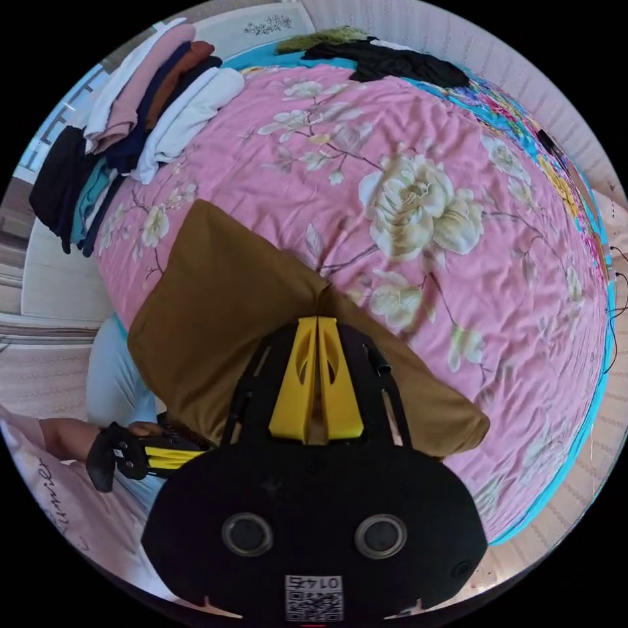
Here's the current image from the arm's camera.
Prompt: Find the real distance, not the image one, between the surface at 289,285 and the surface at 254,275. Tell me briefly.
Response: approx 1.5 inches

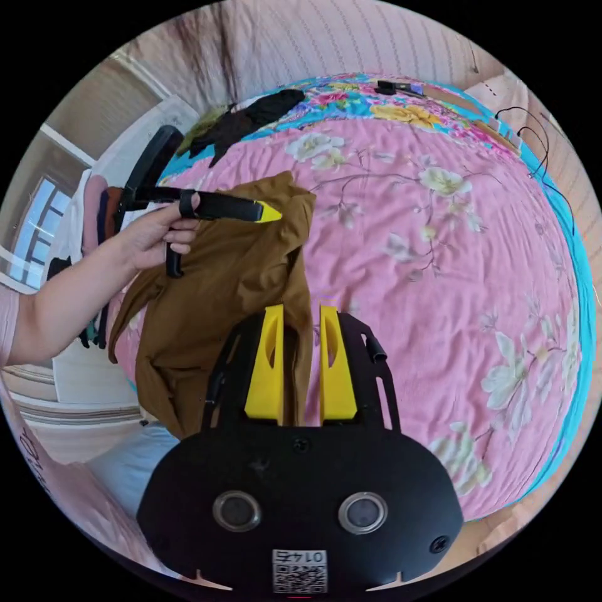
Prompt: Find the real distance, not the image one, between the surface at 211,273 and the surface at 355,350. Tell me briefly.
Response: approx 10.3 inches

